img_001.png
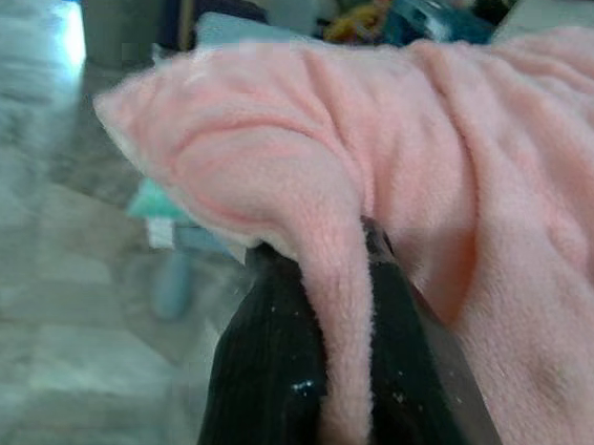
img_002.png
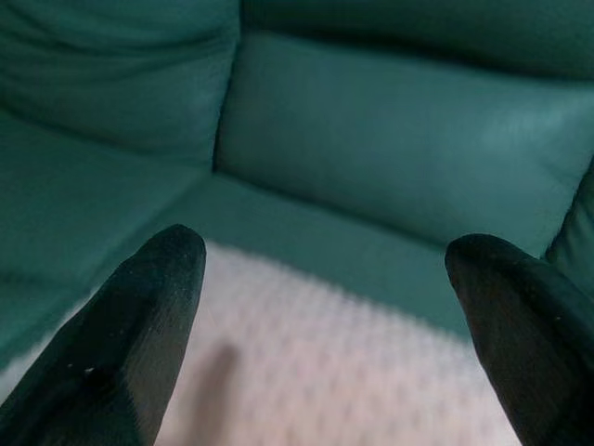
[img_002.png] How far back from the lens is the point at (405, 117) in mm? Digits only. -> 549
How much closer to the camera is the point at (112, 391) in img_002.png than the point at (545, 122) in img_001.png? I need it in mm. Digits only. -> 59
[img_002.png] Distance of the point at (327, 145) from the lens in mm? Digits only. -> 577
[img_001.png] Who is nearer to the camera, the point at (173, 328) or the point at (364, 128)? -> point at (364, 128)
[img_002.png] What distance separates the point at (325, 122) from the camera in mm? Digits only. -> 575
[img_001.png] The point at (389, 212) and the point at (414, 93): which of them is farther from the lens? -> point at (414, 93)
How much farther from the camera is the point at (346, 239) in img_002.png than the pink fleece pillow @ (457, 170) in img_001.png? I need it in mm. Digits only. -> 451
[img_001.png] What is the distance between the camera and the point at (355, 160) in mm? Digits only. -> 105
